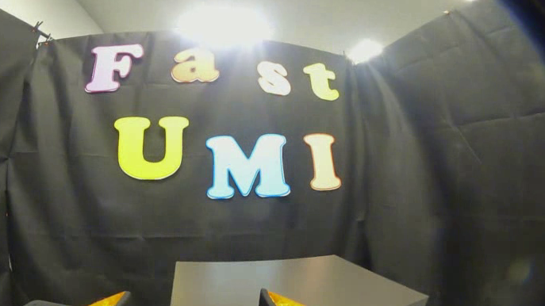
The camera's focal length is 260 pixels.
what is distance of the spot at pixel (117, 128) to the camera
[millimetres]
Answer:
994 millimetres
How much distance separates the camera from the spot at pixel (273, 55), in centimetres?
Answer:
134.3 centimetres
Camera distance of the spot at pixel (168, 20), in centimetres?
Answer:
225.1 centimetres
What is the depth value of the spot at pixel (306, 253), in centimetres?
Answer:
110.7 centimetres
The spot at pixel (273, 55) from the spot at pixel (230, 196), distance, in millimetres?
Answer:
892 millimetres
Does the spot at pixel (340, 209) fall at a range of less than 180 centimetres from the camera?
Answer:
yes
